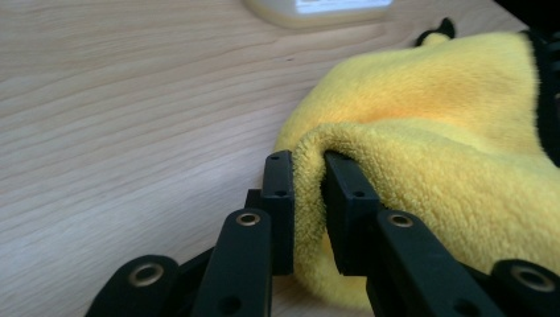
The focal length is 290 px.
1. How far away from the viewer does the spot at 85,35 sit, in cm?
Approx. 15.9cm.
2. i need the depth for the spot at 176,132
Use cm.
Approx. 14.3cm.
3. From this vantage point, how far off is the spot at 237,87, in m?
Approx. 0.173m.
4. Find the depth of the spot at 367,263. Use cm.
Approx. 7.7cm.
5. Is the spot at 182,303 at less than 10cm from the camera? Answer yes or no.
Yes.
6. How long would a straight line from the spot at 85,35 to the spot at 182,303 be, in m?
Approx. 0.166m.
